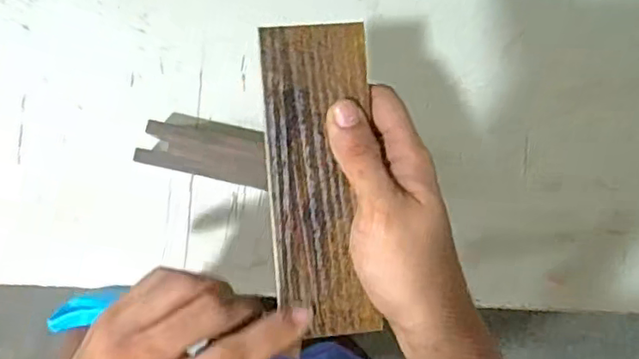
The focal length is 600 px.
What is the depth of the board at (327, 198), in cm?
33.7
